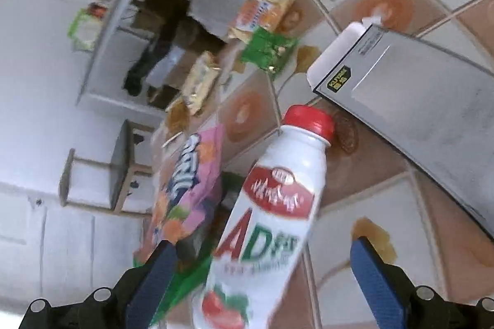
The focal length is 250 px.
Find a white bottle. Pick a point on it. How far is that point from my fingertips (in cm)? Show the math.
Where the fingertips would meet: pixel (263, 246), depth ≈ 12.9 cm
White bottle: pixel (260, 245), depth ≈ 16.1 cm
Ahead = object depth − fingertip depth = 16.1 − 12.9 = 3.2 cm
Right of the fingertips ≈ -0.2 cm
Down from the fingertips ≈ 0.9 cm
Straight-line distance = √(ahead² + right² + down²) = √(3.2² + (-0.2)² + 0.9²) = 3.3 cm
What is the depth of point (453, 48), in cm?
13.2
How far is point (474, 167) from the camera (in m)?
0.098
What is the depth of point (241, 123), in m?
0.306
